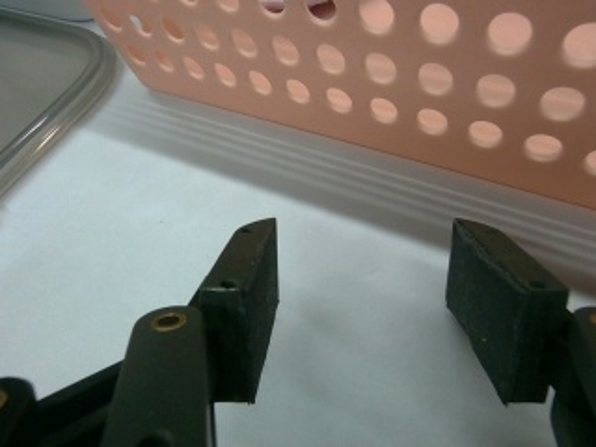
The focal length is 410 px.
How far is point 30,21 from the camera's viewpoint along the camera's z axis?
0.237 meters

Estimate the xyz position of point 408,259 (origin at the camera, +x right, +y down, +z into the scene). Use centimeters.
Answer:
(3.3, 1.1, 11.9)

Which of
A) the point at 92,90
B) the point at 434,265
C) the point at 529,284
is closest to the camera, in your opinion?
the point at 529,284

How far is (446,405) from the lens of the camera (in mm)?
97

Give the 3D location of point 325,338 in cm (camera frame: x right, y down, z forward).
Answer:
(0.8, 3.2, 11.2)

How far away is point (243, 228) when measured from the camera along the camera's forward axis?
0.313ft

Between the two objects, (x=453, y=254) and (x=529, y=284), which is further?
(x=453, y=254)

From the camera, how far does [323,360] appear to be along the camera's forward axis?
0.358 ft

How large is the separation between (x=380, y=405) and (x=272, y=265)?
0.148 feet

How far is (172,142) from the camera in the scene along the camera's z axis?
0.545ft

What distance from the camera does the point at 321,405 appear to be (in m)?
0.103

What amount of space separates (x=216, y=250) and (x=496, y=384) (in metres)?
0.091

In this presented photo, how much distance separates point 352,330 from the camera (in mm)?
112

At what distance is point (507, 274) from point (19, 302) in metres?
0.148

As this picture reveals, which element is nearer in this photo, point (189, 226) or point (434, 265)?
point (434, 265)

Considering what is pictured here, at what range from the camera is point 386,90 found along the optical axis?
0.367ft

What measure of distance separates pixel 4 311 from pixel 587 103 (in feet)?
0.584
